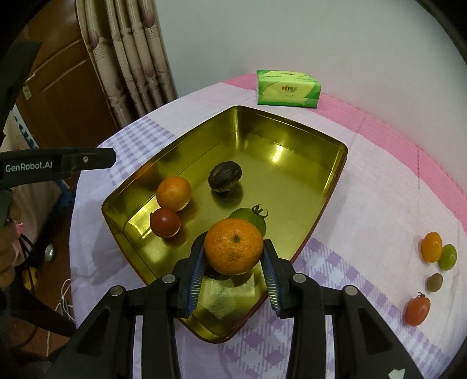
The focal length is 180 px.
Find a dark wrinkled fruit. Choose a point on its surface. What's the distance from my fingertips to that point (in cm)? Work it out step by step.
Where the fingertips would meet: at (235, 246), depth ≈ 12.9 cm
Dark wrinkled fruit: at (224, 176), depth ≈ 18.8 cm
Ahead = object depth − fingertip depth = 18.8 − 12.9 = 5.9 cm
Right of the fingertips ≈ -1.0 cm
Down from the fingertips ≈ -5.8 cm
Total distance = √(ahead² + right² + down²) = √(5.9² + (-1.0)² + (-5.8)²) = 8.3 cm
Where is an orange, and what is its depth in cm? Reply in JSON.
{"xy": [233, 250], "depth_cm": 10.0}
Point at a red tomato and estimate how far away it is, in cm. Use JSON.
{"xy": [164, 223], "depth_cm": 16.4}
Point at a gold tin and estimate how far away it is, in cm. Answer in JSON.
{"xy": [292, 131], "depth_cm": 21.8}
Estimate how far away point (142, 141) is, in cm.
30.4
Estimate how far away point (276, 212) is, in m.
0.186
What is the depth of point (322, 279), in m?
0.138
